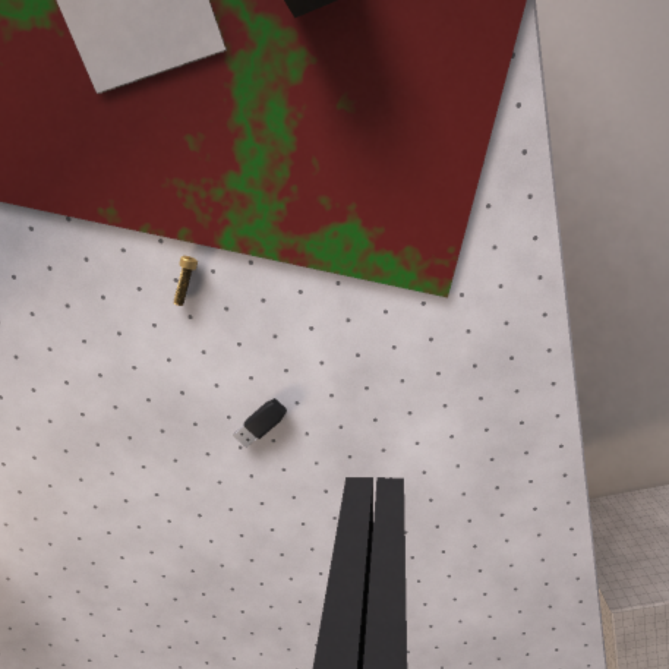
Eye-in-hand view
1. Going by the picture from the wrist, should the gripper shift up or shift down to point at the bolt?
Up
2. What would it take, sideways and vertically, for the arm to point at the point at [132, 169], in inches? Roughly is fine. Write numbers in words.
Left: five inches and up: three inches
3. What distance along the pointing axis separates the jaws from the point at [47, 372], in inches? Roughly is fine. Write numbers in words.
Seven inches
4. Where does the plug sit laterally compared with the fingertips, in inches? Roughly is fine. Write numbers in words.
Left: three inches
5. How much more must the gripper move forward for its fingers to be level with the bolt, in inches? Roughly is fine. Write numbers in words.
Seven inches
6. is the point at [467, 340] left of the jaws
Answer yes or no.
No
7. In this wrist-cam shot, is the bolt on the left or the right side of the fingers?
Left
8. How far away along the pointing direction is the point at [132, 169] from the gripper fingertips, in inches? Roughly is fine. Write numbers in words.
Seven inches
